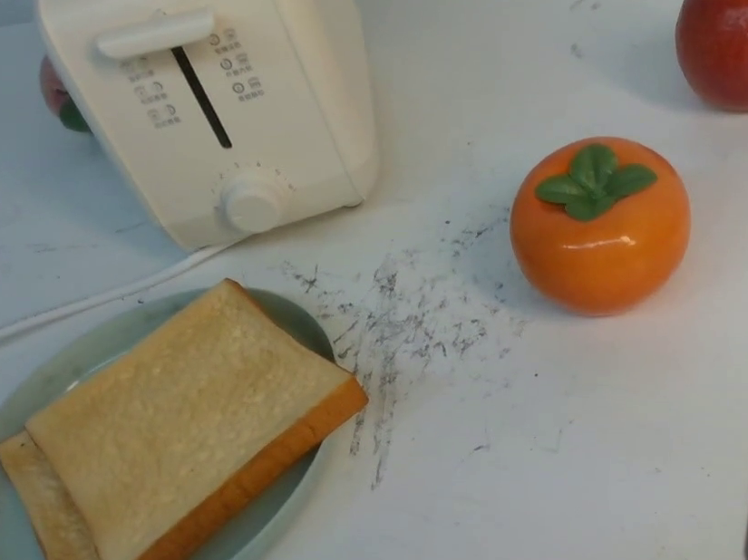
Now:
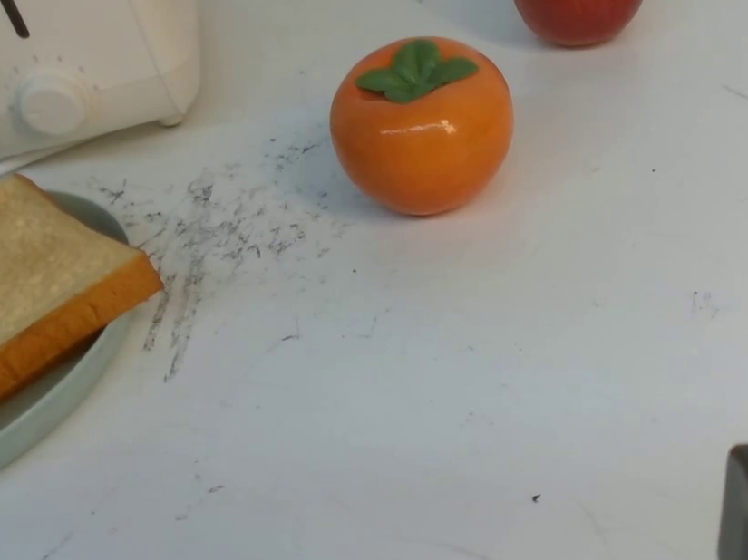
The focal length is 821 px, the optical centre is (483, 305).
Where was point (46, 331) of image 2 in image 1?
[273, 453]
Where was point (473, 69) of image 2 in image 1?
[651, 178]
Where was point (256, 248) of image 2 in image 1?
[441, 346]
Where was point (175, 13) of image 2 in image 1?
[357, 110]
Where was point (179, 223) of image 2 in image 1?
[370, 315]
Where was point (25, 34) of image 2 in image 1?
[228, 145]
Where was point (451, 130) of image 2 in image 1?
[632, 244]
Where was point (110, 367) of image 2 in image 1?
[321, 472]
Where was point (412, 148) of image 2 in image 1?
[594, 263]
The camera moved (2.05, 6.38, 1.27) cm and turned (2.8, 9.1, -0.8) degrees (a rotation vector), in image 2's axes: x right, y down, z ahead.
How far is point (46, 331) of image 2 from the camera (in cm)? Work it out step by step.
Same point in image 1: (273, 453)
Lens distortion: small
With the camera's turn undone = (273, 453) rotated by (-2.8, -9.1, 0.8) degrees = (121, 500)
Parallax in y = 500 - 331 = 169 px
Pixels from centre = 500 - 305 = 195 px
Depth = (focal length · move down - pixels from centre · move ahead) / parallax = (821 · 6.38 - 195 · 1.27) / 169 = (5237.98 - 247.65) / 169 = 4990.33 / 169 = 29.5 cm
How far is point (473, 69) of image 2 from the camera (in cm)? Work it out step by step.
Same point in image 1: (651, 178)
Lens distortion: small
With the camera's turn undone = (651, 178) rotated by (-2.8, -9.1, 0.8) degrees = (519, 222)
Parallax in y = 222 - 69 = 153 px
Pixels from centre = 222 - 305 = -83 px
Depth = (focal length · move down - pixels from centre · move ahead) / parallax = (821 · 6.38 - (-83) · 1.27) / 153 = (5237.98 - (-105.41)) / 153 = 5343.39 / 153 = 34.9 cm
